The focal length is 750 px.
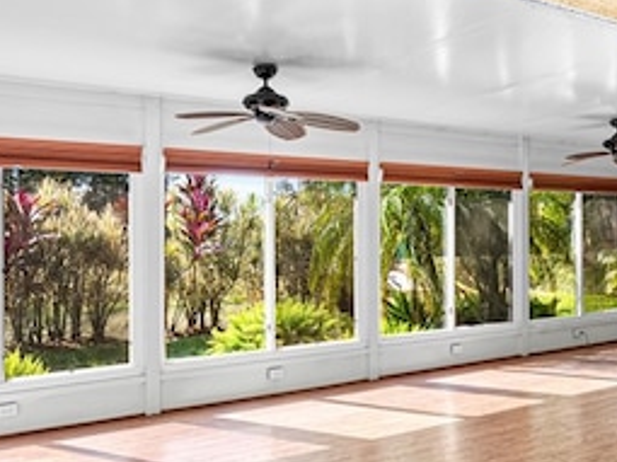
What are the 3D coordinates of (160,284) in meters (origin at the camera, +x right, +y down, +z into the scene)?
(-1.12, 0.42, 5.95)

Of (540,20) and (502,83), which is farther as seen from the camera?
(502,83)

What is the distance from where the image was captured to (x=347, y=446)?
15.6ft

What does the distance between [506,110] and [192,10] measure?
3527mm

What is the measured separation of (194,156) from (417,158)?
2370 mm

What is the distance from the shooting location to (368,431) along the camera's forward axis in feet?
16.8

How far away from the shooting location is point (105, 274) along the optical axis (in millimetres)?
5905

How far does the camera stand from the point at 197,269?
6.29 meters

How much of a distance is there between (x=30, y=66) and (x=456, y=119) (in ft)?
12.4

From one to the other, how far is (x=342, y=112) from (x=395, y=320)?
2.16 metres

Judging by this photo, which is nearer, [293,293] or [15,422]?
[15,422]

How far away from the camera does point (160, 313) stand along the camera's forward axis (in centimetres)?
596

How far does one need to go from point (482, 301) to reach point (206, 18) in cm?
511

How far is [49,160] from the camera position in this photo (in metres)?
5.55

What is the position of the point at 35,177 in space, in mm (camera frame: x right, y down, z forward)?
(-1941, -372, 5642)

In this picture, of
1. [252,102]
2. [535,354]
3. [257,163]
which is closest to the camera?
[252,102]

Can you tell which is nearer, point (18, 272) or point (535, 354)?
point (18, 272)

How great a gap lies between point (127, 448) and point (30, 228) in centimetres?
180

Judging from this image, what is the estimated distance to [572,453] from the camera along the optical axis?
437cm

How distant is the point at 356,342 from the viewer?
7002mm

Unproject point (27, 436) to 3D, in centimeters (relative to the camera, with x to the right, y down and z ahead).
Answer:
(-192, 143, 535)

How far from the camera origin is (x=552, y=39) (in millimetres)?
4279

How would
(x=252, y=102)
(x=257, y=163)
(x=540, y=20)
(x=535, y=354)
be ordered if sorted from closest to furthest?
1. (x=540, y=20)
2. (x=252, y=102)
3. (x=257, y=163)
4. (x=535, y=354)
